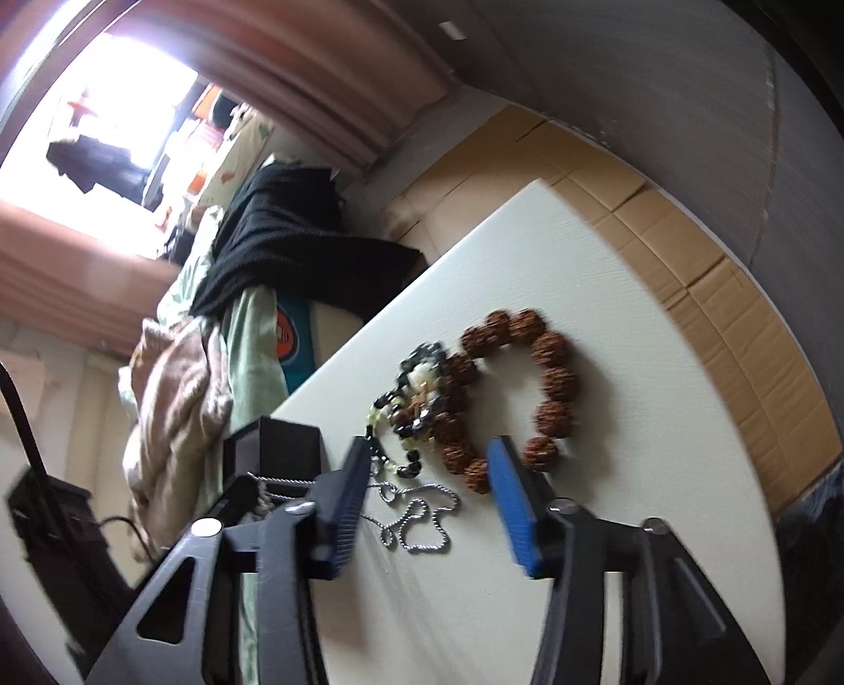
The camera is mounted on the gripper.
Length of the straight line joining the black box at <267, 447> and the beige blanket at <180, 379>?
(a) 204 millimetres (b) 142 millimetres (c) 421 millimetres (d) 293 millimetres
c
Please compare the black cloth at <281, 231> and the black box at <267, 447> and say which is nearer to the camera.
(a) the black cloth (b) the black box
b
